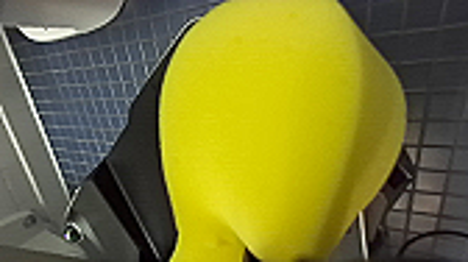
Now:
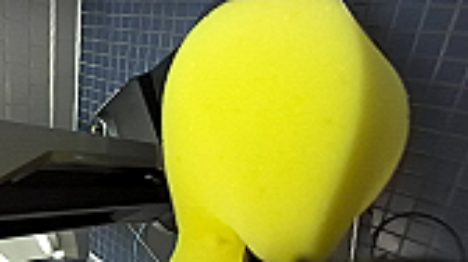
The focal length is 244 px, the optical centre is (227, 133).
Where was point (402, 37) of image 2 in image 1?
[388, 40]
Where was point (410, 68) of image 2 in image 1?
[405, 76]
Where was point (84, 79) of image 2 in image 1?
[54, 141]
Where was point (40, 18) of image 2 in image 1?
out of view
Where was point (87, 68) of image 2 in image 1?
[52, 130]
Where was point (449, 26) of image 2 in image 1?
[447, 16]
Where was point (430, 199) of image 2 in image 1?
[455, 215]
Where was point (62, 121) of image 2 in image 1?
[50, 188]
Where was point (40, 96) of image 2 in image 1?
[16, 174]
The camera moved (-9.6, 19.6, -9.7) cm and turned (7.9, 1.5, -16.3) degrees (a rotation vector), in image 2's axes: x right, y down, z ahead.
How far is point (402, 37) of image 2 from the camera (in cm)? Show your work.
Match in image 1: (388, 40)
Lens distortion: small
With the camera's turn undone = (388, 40) rotated by (-7.9, -1.5, 16.3) degrees = (389, 123)
Disparity in y = 123 - 37 = 86 px
Pixels from centre = 123 - 133 = -10 px
Depth = (focal length · move down - pixels from centre · move ahead) / disparity = (244 · 19.6 - (-10) · (-9.7)) / 86 = (4782.4 - 97) / 86 = 4685.4 / 86 = 54.5 cm
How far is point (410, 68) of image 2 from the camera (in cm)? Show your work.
Match in image 1: (405, 76)
Lens distortion: small
With the camera's turn undone = (405, 76) rotated by (-7.9, -1.5, 16.3) degrees = (398, 160)
Disparity in y = 160 - 68 = 92 px
Pixels from centre = 160 - 133 = 27 px
Depth = (focal length · move down - pixels from centre · move ahead) / disparity = (244 · 19.6 - 27 · (-9.7)) / 92 = (4782.4 - (-261.9)) / 92 = 5044.3 / 92 = 54.8 cm
